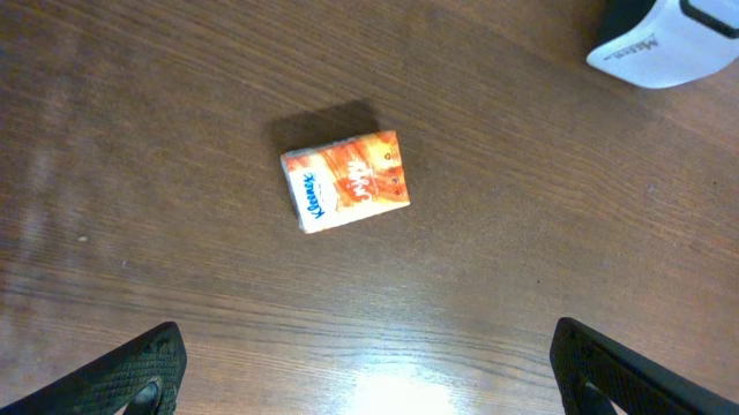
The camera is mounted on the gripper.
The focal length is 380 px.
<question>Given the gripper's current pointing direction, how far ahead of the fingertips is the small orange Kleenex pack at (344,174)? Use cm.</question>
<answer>Approximately 15.5 centimetres.</answer>
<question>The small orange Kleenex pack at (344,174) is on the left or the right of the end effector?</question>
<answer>Left.</answer>
